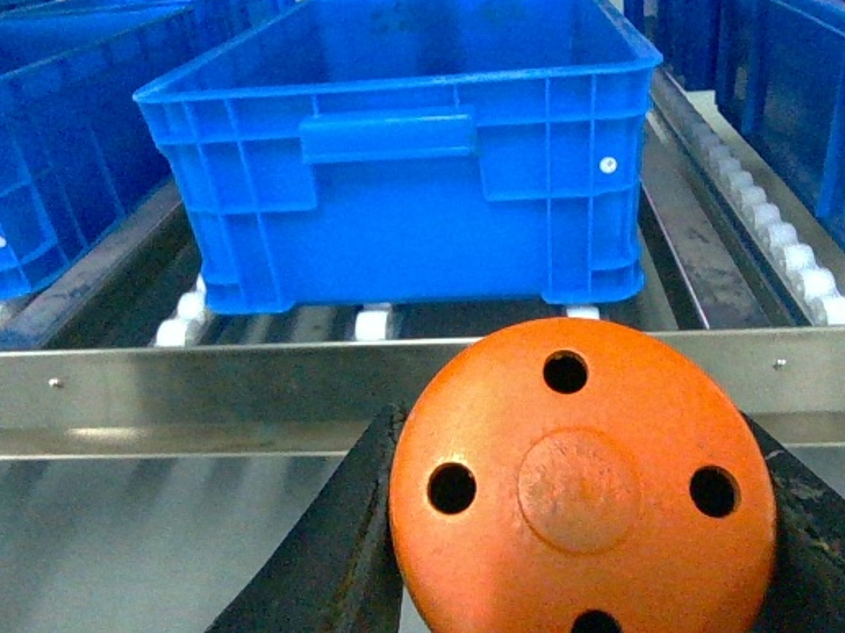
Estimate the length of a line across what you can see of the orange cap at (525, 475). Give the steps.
Actual span ≈ 4.3 cm
Edges: (392, 475), (768, 475)
Span in pixels = 768 - 392 = 376 px
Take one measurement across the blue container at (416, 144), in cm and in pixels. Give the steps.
Actual span ≈ 30.1 cm
Edges: (164, 153), (640, 137)
Span in pixels = √((640 - 164)² + (153 - 137)²) = 476 px
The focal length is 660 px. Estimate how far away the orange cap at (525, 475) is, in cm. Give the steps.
Depth = focal length × actual span / span in pixels = 660 × 4.3 / 376 = 7.5 cm
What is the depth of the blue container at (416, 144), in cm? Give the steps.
Depth = focal length × actual span / span in pixels = 660 × 30.1 / 476 = 41.7 cm
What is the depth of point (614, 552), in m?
0.067
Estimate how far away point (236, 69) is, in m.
0.531
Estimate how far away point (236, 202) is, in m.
0.430
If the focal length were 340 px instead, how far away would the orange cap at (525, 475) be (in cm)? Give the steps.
Depth = focal length × actual span / span in pixels = 340 × 4.3 / 376 = 3.9 cm
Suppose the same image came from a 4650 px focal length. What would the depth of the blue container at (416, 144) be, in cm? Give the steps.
Depth = focal length × actual span / span in pixels = 4650 × 30.1 / 476 = 294.0 cm
